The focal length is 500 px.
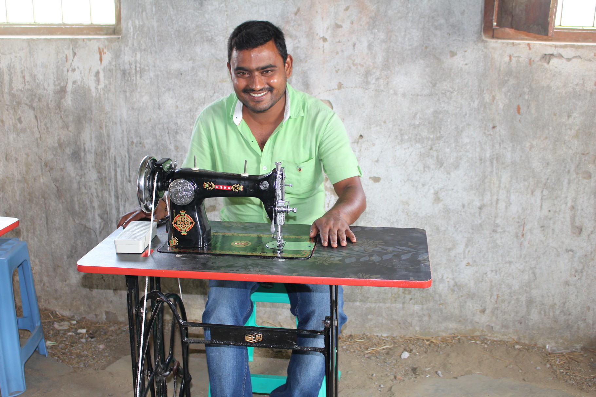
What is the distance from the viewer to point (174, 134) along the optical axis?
3.02m

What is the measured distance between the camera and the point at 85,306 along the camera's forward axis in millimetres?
3426

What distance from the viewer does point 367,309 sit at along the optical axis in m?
3.21

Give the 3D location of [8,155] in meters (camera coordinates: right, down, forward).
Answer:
(-1.82, -0.27, 3.17)

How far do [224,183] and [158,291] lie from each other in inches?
20.9

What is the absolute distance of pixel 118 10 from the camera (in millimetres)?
2891

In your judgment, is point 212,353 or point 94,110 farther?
point 94,110

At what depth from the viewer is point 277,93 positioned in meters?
2.29

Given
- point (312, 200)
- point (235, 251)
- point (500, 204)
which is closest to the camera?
point (235, 251)

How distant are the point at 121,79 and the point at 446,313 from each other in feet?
8.02

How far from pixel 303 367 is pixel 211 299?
47 centimetres

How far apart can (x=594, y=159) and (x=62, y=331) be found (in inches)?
135

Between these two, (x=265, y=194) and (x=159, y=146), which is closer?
(x=265, y=194)

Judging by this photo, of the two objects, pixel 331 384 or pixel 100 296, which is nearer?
pixel 331 384

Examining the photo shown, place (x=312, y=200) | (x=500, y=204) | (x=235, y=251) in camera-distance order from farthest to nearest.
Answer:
(x=500, y=204), (x=312, y=200), (x=235, y=251)

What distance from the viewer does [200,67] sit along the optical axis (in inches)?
114

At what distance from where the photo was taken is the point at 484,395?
2660mm

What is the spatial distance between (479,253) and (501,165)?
545mm

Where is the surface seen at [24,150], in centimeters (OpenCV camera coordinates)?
(-171, -30, 315)

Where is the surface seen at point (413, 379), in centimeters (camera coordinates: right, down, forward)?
(64, 101, 281)

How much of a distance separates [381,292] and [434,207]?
2.08ft

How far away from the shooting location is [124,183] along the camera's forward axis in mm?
3135

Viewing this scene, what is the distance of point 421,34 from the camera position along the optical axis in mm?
2744
